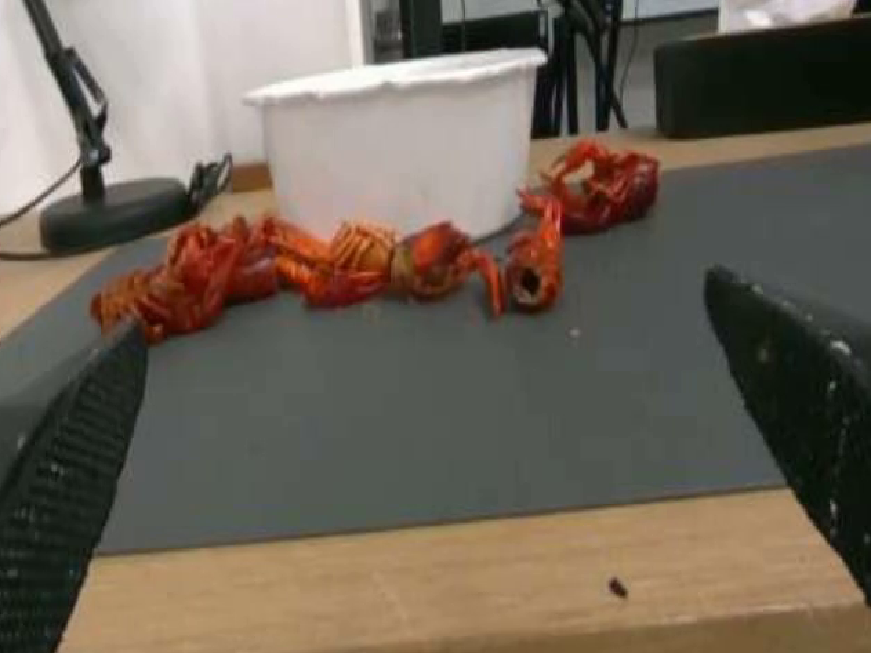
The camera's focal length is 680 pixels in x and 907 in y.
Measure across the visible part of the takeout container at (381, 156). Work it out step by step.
Real span ≈ 17.6 cm
Opposite edges: (271, 169), (528, 139)
Span in the image = √((528 − 271)² + (169 − 139)²) = 259 px
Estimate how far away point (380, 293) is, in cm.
39.3
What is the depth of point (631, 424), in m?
0.244
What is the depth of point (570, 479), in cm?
22.0
